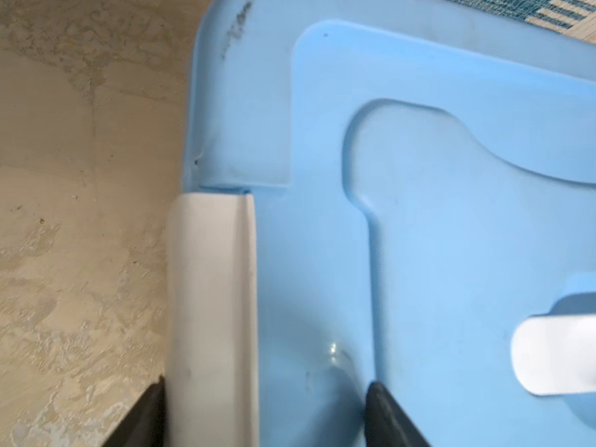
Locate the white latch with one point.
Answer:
[209, 310]

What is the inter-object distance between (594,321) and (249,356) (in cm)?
13.4

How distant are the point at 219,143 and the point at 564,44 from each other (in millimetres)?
149

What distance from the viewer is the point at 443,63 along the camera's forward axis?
0.130 meters

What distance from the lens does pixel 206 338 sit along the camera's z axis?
0.075m

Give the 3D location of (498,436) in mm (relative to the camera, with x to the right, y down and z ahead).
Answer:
(63, 63, 118)

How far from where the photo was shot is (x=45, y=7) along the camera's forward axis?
0.771 ft

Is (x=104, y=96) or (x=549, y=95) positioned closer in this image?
(x=549, y=95)

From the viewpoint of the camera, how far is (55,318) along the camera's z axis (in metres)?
0.212

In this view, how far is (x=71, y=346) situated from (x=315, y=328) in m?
0.200

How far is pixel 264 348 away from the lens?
87 mm

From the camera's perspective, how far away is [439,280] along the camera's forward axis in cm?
11.7

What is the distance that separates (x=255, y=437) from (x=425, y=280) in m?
0.069

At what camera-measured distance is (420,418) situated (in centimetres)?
10.6

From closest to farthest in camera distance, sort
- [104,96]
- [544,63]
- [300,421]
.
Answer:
[300,421] < [544,63] < [104,96]

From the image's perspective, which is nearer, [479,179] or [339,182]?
[339,182]

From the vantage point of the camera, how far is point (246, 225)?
0.269 ft

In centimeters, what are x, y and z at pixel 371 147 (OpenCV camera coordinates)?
(2.4, -2.4, 11.5)
